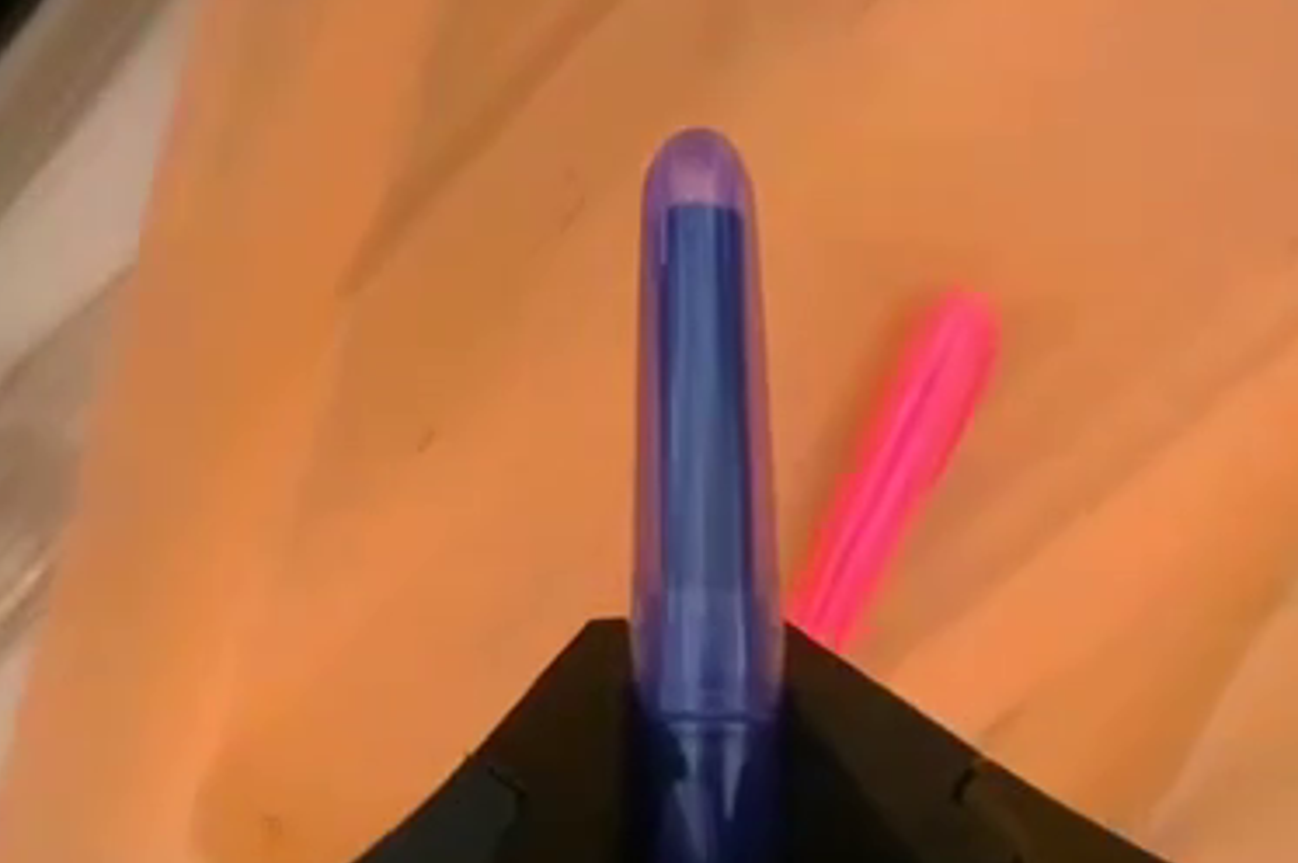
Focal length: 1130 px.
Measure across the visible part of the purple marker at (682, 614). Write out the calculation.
Physical span ~ 1.1 cm
Edge pixels: (631, 614), (777, 614)
Span in pixels = 777 - 631 = 146 px
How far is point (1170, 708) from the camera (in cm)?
19.9
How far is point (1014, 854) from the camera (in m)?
0.062
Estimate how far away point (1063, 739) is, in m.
0.202
